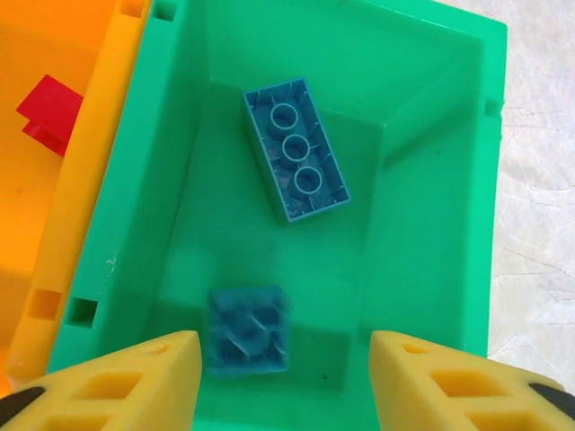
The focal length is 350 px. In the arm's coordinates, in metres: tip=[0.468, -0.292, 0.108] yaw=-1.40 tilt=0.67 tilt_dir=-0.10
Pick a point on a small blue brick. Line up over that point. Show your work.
Small blue brick: pixel (249, 329)
Going straight down, the gripper lands at: (256, 325)
Error right in the picture: about -0.002 m
Error up in the picture: about -0.002 m
Picture right, in the arm's axes = (cos(yaw), sin(yaw)) = (cos(-1.40), sin(-1.40)) = (0.170, -0.985)
Picture up, in the arm's axes = (-sin(yaw), cos(yaw)) = (0.985, 0.170)
Move = error right * picture right + error up * picture up = -0.002 * (0.170, -0.985) + (-0.002) * (0.985, 0.170) = (-0.002, 0.002) m
Target = tip + move = (0.468, -0.292) + (-0.002, 0.002) = (0.466, -0.290) m
Distance to move = sqrt((-0.002)^2 + 0.002^2) = 0.003 m
Lined up already (within 0.02 m)? 0.003 < 0.02, so yes
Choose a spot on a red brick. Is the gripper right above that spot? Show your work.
Red brick: pixel (49, 113)
Going straight down, the gripper lands at: (256, 325)
Error right in the picture: about -0.084 m
Error up in the picture: about 0.084 m
Picture right, in the arm's axes = (cos(yaw), sin(yaw)) = (cos(-1.40), sin(-1.40)) = (0.170, -0.985)
Picture up, in the arm's axes = (-sin(yaw), cos(yaw)) = (0.985, 0.170)
Move = error right * picture right + error up * picture up = -0.084 * (0.170, -0.985) + 0.084 * (0.985, 0.170) = (0.068, 0.097) m
Target = tip + move = (0.468, -0.292) + (0.068, 0.097) = (0.536, -0.195) m
Distance to move = sqrt(0.068^2 + 0.097^2) = 0.118 m
Lined up (within 0.02 m)? 0.118 >= 0.02, so no
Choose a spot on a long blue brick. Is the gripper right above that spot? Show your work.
Long blue brick: pixel (296, 148)
Going straight down, the gripper lands at: (256, 325)
Error right in the picture: about 0.019 m
Error up in the picture: about 0.080 m
Picture right, in the arm's axes = (cos(yaw), sin(yaw)) = (cos(-1.40), sin(-1.40)) = (0.170, -0.985)
Picture up, in the arm's axes = (-sin(yaw), cos(yaw)) = (0.985, 0.170)
Move = error right * picture right + error up * picture up = 0.019 * (0.170, -0.985) + 0.080 * (0.985, 0.170) = (0.082, -0.005) m
Target = tip + move = (0.468, -0.292) + (0.082, -0.005) = (0.550, -0.297) m
Distance to move = sqrt(0.082^2 + (-0.005)^2) = 0.082 m
Lined up (within 0.02 m)? 0.082 >= 0.02, so no
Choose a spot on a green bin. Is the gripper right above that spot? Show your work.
Green bin: pixel (422, 224)
Going straight down, the gripper lands at: (256, 325)
Error right in the picture: about 0.062 m
Error up in the picture: about 0.040 m
Picture right, in the arm's axes = (cos(yaw), sin(yaw)) = (cos(-1.40), sin(-1.40)) = (0.170, -0.985)
Picture up, in the arm's axes = (-sin(yaw), cos(yaw)) = (0.985, 0.170)
Move = error right * picture right + error up * picture up = 0.062 * (0.170, -0.985) + 0.040 * (0.985, 0.170) = (0.050, -0.054) m
Target = tip + move = (0.468, -0.292) + (0.050, -0.054) = (0.518, -0.346) m
Distance to move = sqrt(0.050^2 + (-0.054)^2) = 0.074 m
Lined up (within 0.02 m)? 0.074 >= 0.02, so no
